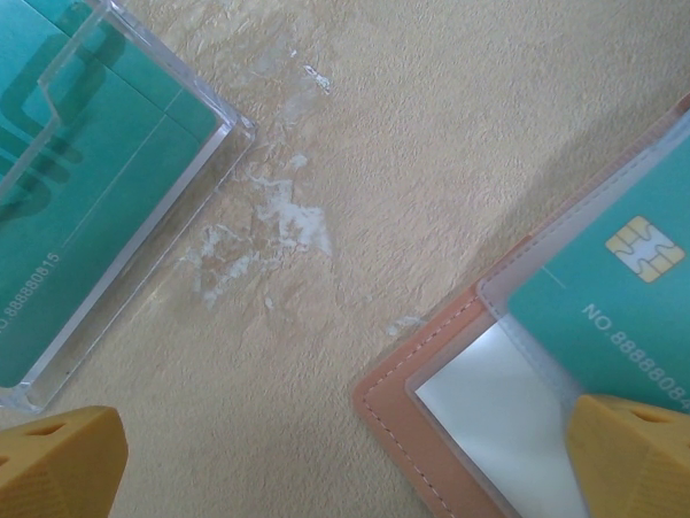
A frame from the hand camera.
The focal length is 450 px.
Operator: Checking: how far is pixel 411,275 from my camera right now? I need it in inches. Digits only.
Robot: 4.4
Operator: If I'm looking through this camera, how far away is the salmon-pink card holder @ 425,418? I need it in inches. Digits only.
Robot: 4.1
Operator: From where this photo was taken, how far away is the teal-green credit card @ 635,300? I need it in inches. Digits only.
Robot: 3.5
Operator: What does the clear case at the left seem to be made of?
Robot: Transparent hard plastic
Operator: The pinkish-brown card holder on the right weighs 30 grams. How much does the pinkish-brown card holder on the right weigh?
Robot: The pinkish-brown card holder weighs 30 grams.
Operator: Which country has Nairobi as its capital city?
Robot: Kenya
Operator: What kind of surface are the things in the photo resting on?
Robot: They are resting on a textured beige surface with some whitish, worn-looking patches.
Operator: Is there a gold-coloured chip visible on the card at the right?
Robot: Yes, a gold-coloured chip is visible on that card.
